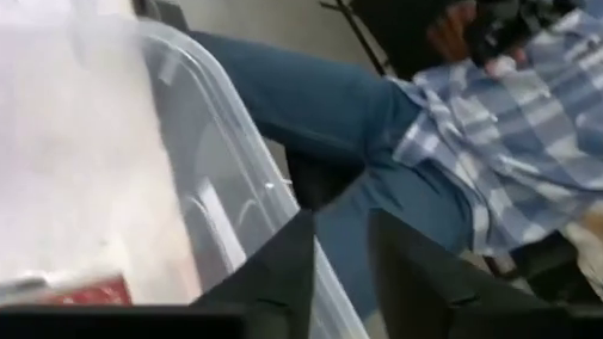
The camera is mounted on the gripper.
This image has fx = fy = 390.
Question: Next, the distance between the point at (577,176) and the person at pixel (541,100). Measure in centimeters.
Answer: ~10 cm

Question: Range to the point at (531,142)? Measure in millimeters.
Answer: About 485 mm.

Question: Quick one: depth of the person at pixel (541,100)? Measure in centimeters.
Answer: About 47 cm.

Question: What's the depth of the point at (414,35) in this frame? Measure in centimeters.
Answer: The depth is 204 cm.

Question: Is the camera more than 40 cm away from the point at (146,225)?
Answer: No

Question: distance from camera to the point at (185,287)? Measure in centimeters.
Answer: About 28 cm.

